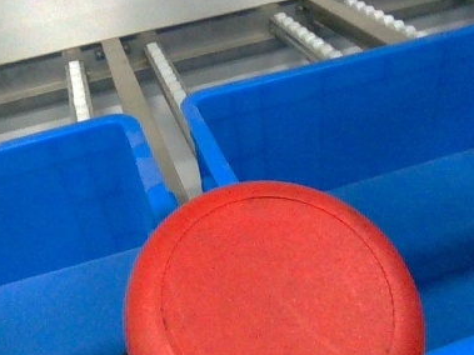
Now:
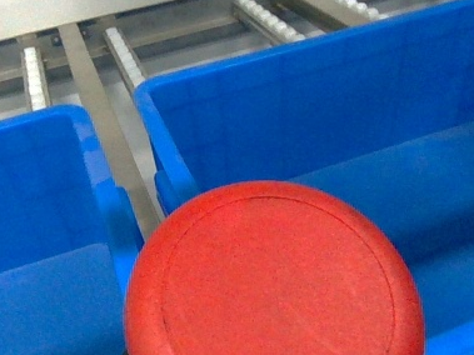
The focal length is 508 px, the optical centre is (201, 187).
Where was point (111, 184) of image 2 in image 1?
[163, 189]
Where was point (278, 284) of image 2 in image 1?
moved
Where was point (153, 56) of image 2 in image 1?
[193, 70]
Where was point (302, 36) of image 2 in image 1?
[339, 53]
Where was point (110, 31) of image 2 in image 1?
[151, 46]
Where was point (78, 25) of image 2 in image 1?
[120, 40]
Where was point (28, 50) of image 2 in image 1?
[72, 63]
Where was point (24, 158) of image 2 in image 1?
[77, 163]
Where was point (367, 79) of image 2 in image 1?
[405, 94]
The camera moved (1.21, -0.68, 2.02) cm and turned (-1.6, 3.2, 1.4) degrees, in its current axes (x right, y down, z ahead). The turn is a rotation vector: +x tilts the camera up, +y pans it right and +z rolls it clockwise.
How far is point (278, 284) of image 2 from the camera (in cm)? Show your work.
In image 1: it moved, so can't triangulate
Depth ≈ 6.3 cm
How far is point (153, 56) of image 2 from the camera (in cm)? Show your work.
In image 1: (193, 70)
Lens distortion: small
With the camera's turn undone = (193, 70) rotated by (1.6, -3.2, -1.4) degrees = (161, 55)
Shift in x = 161 - 153 = 8 px, too small to triangulate
Depth ≈ 105.7 cm
